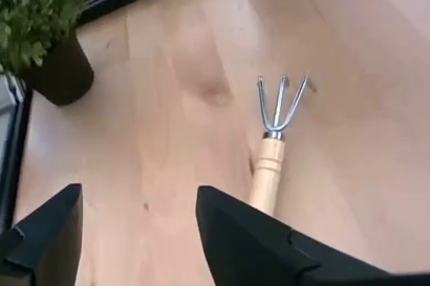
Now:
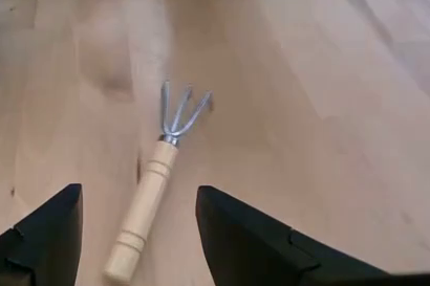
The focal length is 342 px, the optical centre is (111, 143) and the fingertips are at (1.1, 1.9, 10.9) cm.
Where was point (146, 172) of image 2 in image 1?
[257, 170]
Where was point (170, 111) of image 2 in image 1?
[269, 106]
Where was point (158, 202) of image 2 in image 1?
[275, 196]
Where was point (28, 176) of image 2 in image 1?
[156, 191]
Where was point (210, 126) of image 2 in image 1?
[316, 108]
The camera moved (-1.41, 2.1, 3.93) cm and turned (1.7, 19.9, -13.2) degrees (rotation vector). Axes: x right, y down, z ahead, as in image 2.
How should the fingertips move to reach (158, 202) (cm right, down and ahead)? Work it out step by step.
Same point in image 1: (275, 196)
Lens distortion: small
With the camera's turn undone = (275, 196) rotated by (-1.7, -19.9, 13.2) degrees = (131, 221)
Shift in x = 131 − 158 = -27 px
Pixels from centre = 131 − 111 = 20 px
Depth = (focal length × move right − pixels from centre × move ahead) / shift = (342 × (-1.41) − 20 × 3.93) / (-27) = (-482.22 − 78.6) / (-27) = -560.82 / (-27) = 20.8 cm
Right of the camera = (x − centre x) × depth / focal length = (158 − 111) × 20.8 / 342 = 2.9 cm
Down from the camera = (y − centre y) × depth / focal length = (202 − 143) × 20.8 / 342 = 3.6 cm
From the fingertips = (right, down, depth) − fingertips = (2.9, 3.6, 20.8) − (1.1, 1.9, 10.9) = (1.8, 1.7, 9.9) cm
Would the fingertips close on that exact spot? no
